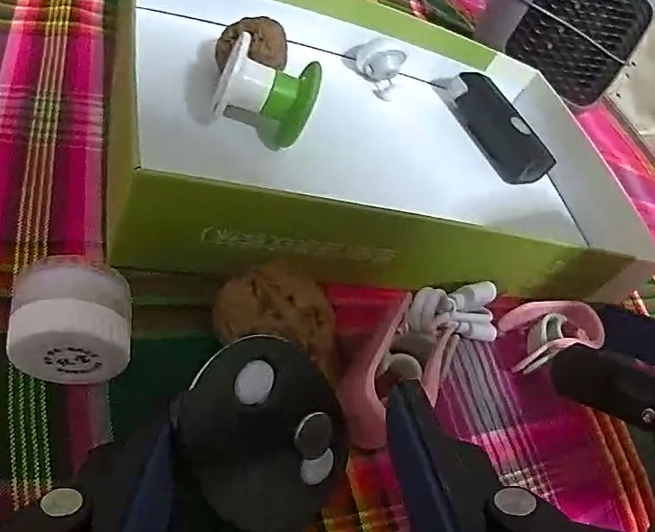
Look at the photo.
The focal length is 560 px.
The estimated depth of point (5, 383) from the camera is 10.8 centimetres.
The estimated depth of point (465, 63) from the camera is 29.2 centimetres.
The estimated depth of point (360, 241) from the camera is 15.3 centimetres.
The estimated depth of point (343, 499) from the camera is 13.2 centimetres.
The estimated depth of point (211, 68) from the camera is 21.2 centimetres.
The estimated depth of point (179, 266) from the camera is 14.4 centimetres.
